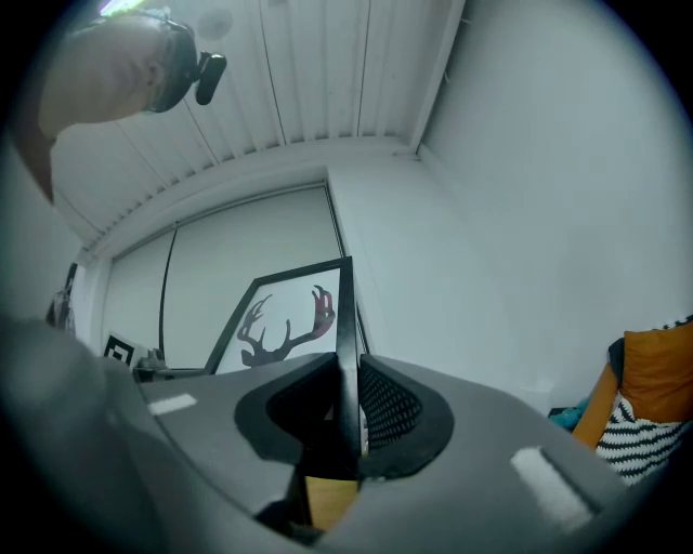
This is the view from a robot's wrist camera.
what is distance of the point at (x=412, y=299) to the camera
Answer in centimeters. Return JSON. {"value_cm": 86.2}
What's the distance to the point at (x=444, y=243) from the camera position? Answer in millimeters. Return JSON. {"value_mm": 987}
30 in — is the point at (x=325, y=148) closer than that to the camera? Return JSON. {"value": false}
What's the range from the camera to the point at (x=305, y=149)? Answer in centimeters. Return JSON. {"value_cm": 120.1}
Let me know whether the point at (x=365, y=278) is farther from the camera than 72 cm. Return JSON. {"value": true}
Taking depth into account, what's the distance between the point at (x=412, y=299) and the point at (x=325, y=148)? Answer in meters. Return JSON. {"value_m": 1.379}
